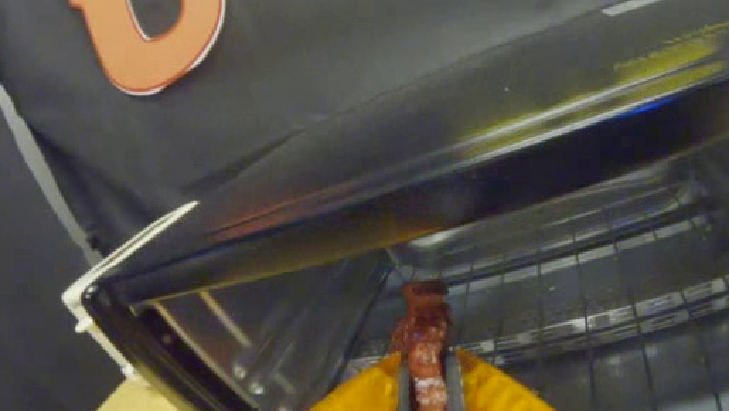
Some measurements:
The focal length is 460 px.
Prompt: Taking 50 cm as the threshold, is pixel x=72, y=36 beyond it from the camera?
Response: Yes.

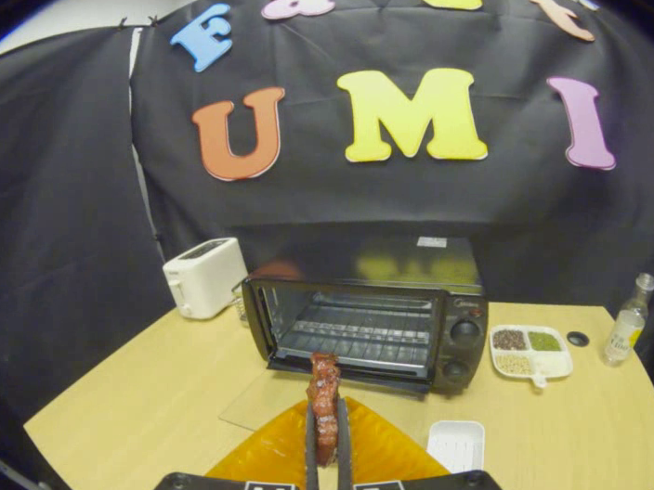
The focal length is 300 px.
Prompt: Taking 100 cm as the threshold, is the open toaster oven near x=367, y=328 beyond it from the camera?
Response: No.

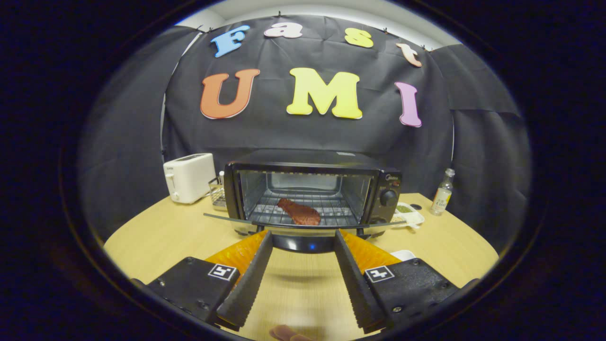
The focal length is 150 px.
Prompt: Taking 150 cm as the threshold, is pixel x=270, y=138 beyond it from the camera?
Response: No.

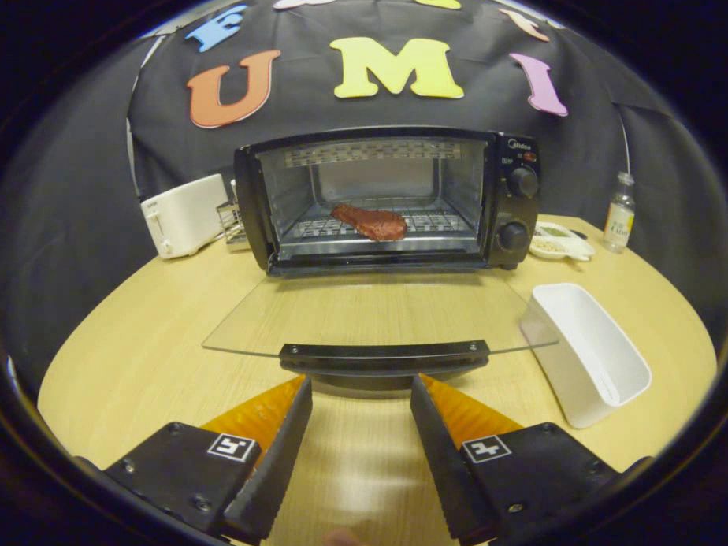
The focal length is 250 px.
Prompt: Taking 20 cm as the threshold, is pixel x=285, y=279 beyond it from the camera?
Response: Yes.

